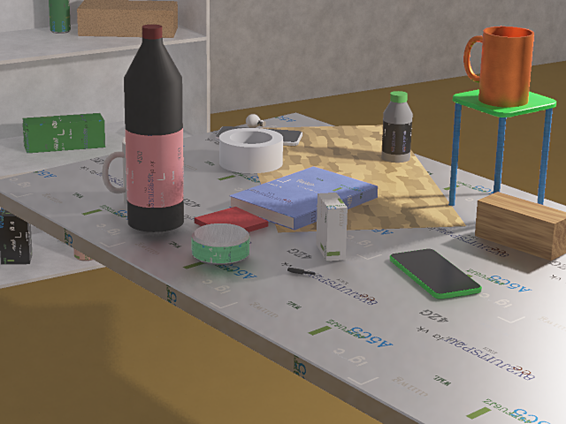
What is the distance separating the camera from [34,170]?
3178mm

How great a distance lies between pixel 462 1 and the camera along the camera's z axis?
16.865 ft

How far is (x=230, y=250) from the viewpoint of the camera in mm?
1850

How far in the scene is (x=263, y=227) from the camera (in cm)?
199.9

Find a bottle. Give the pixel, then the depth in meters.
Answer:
(397, 129), 2.286 meters

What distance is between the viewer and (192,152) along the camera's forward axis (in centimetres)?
234.5

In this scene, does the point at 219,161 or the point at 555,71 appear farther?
the point at 555,71

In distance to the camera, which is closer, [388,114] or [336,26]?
[388,114]

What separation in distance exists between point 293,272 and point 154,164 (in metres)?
0.280

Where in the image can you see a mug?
(502, 65)

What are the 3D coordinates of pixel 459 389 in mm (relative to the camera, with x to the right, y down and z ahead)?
(209, 211, 1522)

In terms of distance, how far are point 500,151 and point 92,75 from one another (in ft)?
5.736

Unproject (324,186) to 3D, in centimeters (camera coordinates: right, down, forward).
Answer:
(6.8, -4.2, 212.0)

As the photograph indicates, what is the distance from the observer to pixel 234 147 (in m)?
2.231

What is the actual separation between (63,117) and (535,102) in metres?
1.640

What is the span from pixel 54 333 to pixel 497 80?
4.657 ft

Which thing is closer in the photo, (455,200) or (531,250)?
(531,250)

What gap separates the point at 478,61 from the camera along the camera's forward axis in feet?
17.342

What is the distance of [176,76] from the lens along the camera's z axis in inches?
75.45
